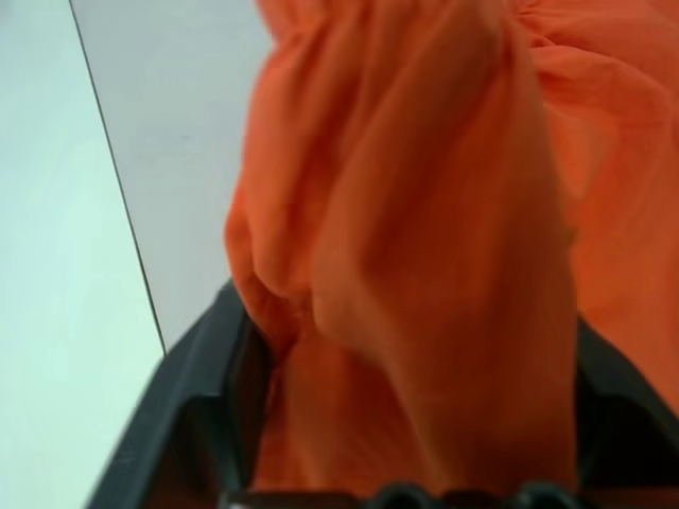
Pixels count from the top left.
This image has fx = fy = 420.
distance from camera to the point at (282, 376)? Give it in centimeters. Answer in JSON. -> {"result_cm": 7.9}
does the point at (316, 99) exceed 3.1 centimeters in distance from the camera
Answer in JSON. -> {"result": true}
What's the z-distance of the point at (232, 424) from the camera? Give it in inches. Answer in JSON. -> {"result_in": 2.5}
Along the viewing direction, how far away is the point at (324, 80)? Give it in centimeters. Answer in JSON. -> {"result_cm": 6.5}
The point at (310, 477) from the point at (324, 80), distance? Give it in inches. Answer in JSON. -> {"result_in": 2.8}
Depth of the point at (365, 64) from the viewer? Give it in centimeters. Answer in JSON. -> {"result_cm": 6.4}
